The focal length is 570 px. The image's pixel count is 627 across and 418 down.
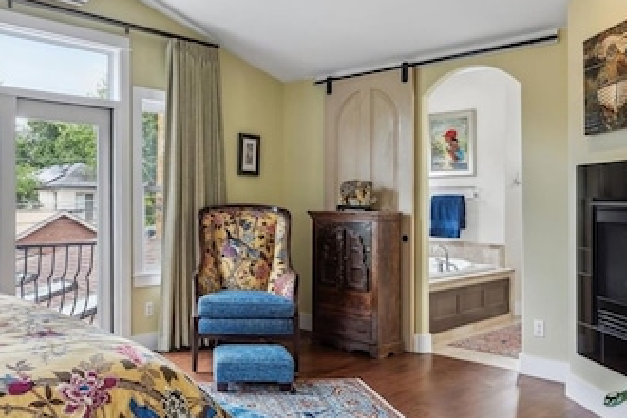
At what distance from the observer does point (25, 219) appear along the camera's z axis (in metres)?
3.61

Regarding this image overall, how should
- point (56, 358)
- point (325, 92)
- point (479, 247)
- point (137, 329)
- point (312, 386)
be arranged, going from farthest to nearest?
point (479, 247) → point (325, 92) → point (137, 329) → point (312, 386) → point (56, 358)

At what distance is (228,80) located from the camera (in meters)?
4.84

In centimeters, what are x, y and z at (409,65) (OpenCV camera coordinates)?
(71, -111, 459)

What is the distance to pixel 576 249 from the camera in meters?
3.62

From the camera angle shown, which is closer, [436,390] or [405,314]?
[436,390]

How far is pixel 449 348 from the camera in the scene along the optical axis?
475 centimetres

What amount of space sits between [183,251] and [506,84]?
4158 mm

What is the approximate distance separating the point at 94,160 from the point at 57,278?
0.89 m

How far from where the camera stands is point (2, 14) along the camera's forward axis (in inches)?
133

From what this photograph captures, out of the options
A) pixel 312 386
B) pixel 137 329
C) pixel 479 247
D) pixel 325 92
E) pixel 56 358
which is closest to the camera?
pixel 56 358

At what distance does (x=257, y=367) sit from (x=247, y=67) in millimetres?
2778

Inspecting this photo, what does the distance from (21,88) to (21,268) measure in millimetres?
1205

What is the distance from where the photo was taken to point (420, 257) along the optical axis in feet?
15.1

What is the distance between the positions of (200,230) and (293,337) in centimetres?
113

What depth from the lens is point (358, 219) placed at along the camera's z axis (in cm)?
448

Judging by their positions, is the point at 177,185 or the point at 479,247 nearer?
the point at 177,185

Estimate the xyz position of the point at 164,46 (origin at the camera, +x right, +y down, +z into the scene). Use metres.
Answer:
(-1.17, -1.27, 4.32)

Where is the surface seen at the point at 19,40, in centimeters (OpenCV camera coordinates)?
(-198, -114, 359)

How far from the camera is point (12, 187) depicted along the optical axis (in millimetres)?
3491

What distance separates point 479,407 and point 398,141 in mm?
2084

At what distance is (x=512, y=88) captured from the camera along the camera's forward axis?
6581 mm

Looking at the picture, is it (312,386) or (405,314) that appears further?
(405,314)
